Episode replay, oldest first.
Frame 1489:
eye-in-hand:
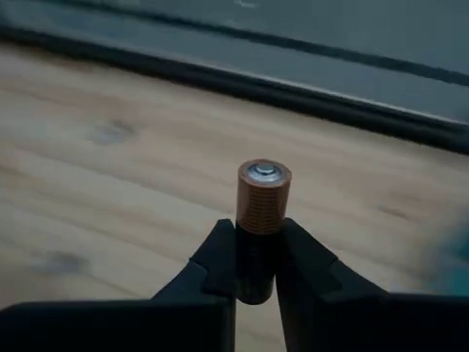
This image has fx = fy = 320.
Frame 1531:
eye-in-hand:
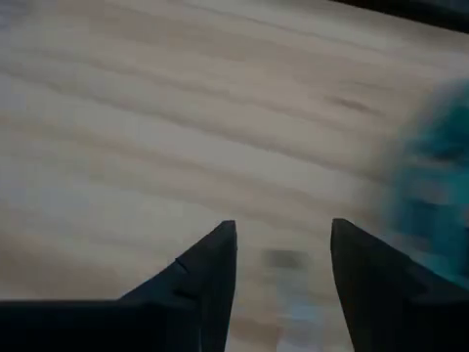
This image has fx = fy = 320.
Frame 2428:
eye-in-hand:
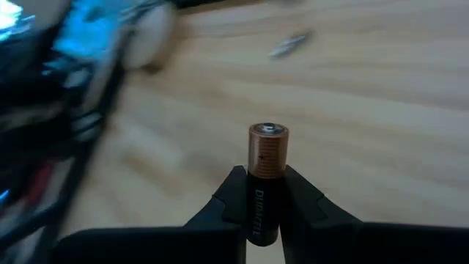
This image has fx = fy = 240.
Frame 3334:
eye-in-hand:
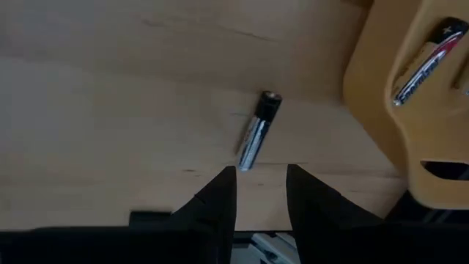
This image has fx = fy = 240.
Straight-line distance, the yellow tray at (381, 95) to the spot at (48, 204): 7 inches.
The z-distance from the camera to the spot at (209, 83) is 4 inches.
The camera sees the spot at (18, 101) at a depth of 4 inches.
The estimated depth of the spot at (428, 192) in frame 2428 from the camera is 7 inches.
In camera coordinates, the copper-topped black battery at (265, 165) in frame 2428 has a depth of 3 inches.
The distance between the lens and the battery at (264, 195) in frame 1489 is 3 inches.
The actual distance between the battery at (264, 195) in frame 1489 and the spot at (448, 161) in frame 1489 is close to 12 inches.
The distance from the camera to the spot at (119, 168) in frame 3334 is 5 inches.
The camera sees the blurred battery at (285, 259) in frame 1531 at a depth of 8 inches.
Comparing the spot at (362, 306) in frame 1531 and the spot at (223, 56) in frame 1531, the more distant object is the spot at (223, 56) in frame 1531.
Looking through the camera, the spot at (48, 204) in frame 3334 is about 5 inches away.
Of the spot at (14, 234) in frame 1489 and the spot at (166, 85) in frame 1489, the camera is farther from the spot at (166, 85) in frame 1489.
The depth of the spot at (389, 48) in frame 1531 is 10 inches.
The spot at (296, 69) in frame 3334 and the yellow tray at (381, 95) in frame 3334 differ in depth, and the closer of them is the yellow tray at (381, 95) in frame 3334.
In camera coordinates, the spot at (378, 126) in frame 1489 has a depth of 13 inches.
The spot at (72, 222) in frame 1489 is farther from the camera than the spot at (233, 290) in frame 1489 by 9 inches.
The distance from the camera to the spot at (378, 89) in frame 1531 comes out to 9 inches.
